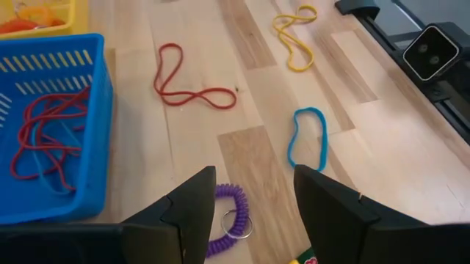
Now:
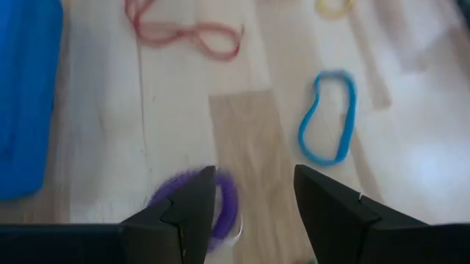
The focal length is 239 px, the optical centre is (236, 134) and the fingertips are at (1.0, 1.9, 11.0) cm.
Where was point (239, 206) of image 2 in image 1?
[249, 211]
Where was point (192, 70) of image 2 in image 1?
[203, 119]
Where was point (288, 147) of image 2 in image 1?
[281, 163]
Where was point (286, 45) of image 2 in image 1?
[269, 94]
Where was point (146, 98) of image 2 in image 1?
[172, 141]
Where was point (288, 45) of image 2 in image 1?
[270, 94]
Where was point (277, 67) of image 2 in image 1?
[265, 109]
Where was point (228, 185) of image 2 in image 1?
[238, 195]
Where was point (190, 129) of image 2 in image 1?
[206, 159]
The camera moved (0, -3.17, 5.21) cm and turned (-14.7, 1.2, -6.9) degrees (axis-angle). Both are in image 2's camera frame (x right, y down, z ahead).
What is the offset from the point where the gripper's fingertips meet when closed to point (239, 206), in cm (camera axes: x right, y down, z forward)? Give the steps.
Same point in image 1: (249, 211)
Lens distortion: small
Corrected for the turn = (249, 211) rotated by (14.7, -1.2, 6.9) degrees = (238, 148)
Disparity in y = 148 − 206 = -58 px
Pixels from centre = 148 − 134 = 14 px
Depth = (focal length × move down − pixels from centre × move ahead) ÷ disparity = (239 × (-3.17) − 14 × 5.21) ÷ (-58) = (-757.63 − 72.94) ÷ (-58) = -830.57 ÷ (-58) = 14.3 cm
Right of the camera = (x − centre x) × depth ÷ focal length = (239 − 236) × 14.3 ÷ 239 = 0.2 cm
Down from the camera = (y − centre y) × depth ÷ focal length = (206 − 134) × 14.3 ÷ 239 = 4.3 cm
From the fingertips = (right, down, depth) − fingertips = (0.2, 4.3, 14.3) − (1.0, 1.9, 11.0) = (-0.8, 2.4, 3.3) cm
Between the fingers? no
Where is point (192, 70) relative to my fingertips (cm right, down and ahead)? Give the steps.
Same point in image 1: (203, 119)
Lens distortion: small, but there's too little parallax to triangulate reliably
Estimated depth ≈ 16.5 cm
Right of the camera = (x − centre x) × depth ÷ focal length = (192 − 236) × 16.5 ÷ 239 = -3.0 cm
Down from the camera = (y − centre y) × depth ÷ focal length = (70 − 134) × 16.5 ÷ 239 = -4.4 cm
From the fingertips = (right, down, depth) − fingertips = (-3.0, -4.4, 16.5) − (1.0, 1.9, 11.0) = (-4.0, -6.3, 5.5) cm
Between the fingers? no
